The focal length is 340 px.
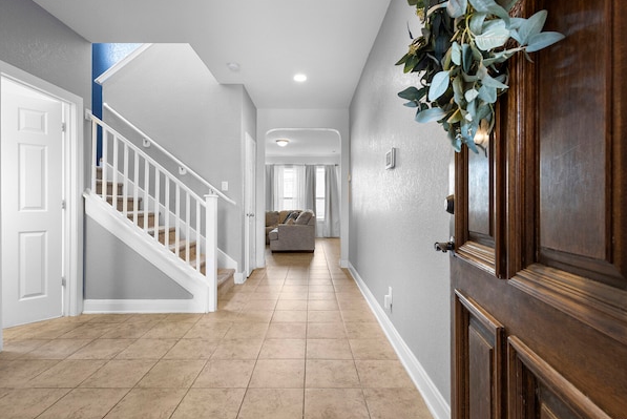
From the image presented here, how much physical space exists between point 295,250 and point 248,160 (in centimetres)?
296

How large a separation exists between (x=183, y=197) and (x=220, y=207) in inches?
18.8

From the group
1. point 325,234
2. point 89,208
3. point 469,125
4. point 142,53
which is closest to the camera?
point 469,125

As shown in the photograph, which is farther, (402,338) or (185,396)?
(402,338)

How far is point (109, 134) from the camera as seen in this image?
435 centimetres

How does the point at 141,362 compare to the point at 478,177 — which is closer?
the point at 478,177

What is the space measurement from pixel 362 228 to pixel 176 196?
77.0 inches

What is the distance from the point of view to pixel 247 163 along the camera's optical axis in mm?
4605

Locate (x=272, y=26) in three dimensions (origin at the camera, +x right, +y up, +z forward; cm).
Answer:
(-34, 150, 278)

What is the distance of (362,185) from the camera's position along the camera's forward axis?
3.78 metres

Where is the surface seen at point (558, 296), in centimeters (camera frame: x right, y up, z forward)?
(36, -13, 51)

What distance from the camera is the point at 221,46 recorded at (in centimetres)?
317

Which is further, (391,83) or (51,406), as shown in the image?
(391,83)

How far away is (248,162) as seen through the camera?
4679 millimetres

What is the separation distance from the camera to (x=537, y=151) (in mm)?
582

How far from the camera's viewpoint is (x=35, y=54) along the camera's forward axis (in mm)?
2451

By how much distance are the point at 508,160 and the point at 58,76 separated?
3302mm

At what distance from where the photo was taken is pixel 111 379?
1.88m

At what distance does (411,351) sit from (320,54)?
274cm

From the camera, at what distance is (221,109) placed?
165 inches

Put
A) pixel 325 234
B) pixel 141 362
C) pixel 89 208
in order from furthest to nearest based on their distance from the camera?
pixel 325 234, pixel 89 208, pixel 141 362

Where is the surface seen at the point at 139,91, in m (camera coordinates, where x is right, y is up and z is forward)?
(-2.17, 1.46, 4.19)

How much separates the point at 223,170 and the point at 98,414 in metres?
3.01
